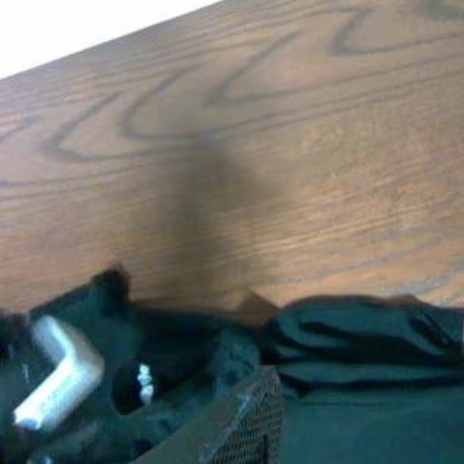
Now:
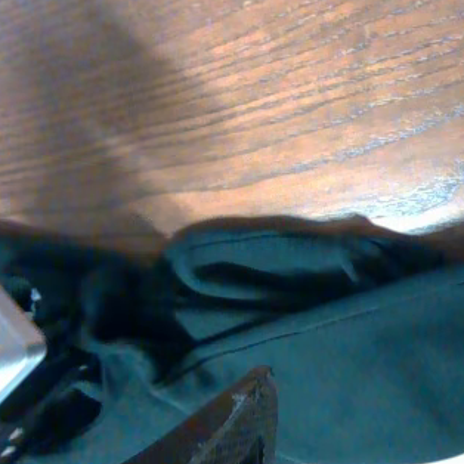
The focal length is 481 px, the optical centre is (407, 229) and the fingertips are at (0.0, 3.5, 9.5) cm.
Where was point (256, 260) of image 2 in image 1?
[340, 323]
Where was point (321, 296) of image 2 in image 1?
[382, 347]
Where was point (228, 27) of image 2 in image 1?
[319, 188]
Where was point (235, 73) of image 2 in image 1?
[320, 212]
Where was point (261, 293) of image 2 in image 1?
[340, 342]
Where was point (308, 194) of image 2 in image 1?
[358, 282]
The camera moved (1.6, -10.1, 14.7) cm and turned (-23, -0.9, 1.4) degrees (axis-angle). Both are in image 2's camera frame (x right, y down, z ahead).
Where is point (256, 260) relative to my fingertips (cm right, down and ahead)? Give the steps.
In image 1: (340, 323)
Lens distortion: small
Without the rotation = (340, 323) rotated by (23, 0.9, -1.4) degrees = (348, 129)
Disparity in y = 129 - 260 = -131 px
Pixels from centre = 129 - 229 = -100 px
Depth = (focal length * move down - pixels from centre * move ahead) / disparity = (481 * (-10.1) - (-100) * 14.7) / (-131) = (-4858.1 - (-1470)) / (-131) = -3388.1 / (-131) = 25.9 cm
Right of the camera = (x - centre x) * depth / focal length = (256 - 407) * 25.9 / 481 = -8.1 cm
Down from the camera = (y - centre y) * depth / focal length = (260 - 229) * 25.9 / 481 = 1.7 cm
From the fingertips = (right, down, depth) - fingertips = (-8.1, 1.7, 25.9) - (0.0, 3.5, 9.5) = (-8.1, -1.8, 16.4) cm
Between the fingers? no
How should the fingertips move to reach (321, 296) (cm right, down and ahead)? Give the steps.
In image 1: (382, 347)
Lens distortion: small
Without the rotation = (382, 347) rotated by (23, 0.9, -1.4) degrees = (390, 151)
Disparity in y = 151 - 296 = -145 px
Pixels from centre = 151 - 229 = -78 px
Depth = (focal length * move down - pixels from centre * move ahead) / disparity = (481 * (-10.1) - (-78) * 14.7) / (-145) = (-4858.1 - (-1146.6)) / (-145) = -3711.5 / (-145) = 25.6 cm
Right of the camera = (x - centre x) * depth / focal length = (321 - 407) * 25.6 / 481 = -4.6 cm
Down from the camera = (y - centre y) * depth / focal length = (296 - 229) * 25.6 / 481 = 3.6 cm
From the fingertips = (right, down, depth) - fingertips = (-4.6, 3.6, 25.6) - (0.0, 3.5, 9.5) = (-4.6, 0.1, 16.1) cm
Between the fingers? no
